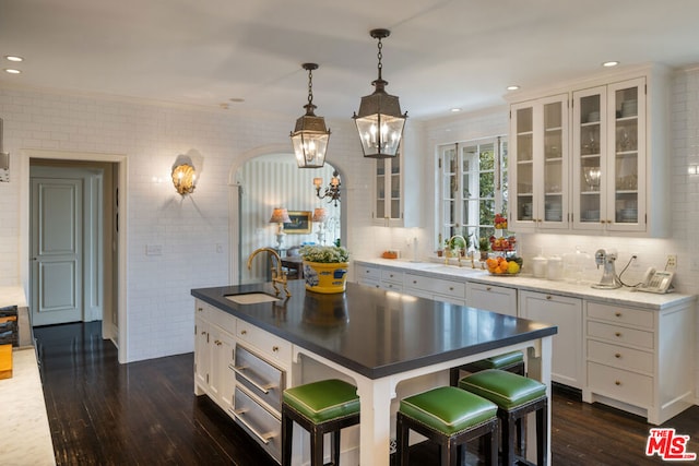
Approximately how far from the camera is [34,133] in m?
4.68

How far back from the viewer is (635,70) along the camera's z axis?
396cm

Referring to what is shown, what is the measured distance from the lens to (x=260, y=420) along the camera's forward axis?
306 cm

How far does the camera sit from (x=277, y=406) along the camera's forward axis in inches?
112

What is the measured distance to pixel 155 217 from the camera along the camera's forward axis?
5.32m

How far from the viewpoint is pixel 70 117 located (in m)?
4.84

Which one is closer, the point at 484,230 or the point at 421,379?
the point at 421,379

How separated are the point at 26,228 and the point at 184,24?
111 inches

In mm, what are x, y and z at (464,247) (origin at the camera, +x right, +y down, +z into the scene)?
(1365, 168, 5957)

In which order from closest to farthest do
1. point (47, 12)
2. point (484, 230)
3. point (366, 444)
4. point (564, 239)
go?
point (366, 444) → point (47, 12) → point (564, 239) → point (484, 230)

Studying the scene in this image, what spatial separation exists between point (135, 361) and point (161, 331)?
386 millimetres

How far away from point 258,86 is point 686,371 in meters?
4.32

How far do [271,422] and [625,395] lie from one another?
106 inches

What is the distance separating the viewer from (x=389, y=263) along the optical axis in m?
6.24

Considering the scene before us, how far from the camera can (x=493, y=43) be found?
3.46 meters

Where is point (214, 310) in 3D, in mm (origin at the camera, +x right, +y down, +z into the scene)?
(-1008, 579, 3758)

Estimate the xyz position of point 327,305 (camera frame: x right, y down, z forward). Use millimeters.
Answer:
(-151, 485, 3387)

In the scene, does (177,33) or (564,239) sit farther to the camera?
(564,239)

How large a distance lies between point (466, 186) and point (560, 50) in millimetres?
2603

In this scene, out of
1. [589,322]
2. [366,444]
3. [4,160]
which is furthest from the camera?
[589,322]

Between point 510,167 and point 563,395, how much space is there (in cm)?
214

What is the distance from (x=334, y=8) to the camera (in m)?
2.90

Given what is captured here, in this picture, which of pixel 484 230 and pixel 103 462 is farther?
pixel 484 230
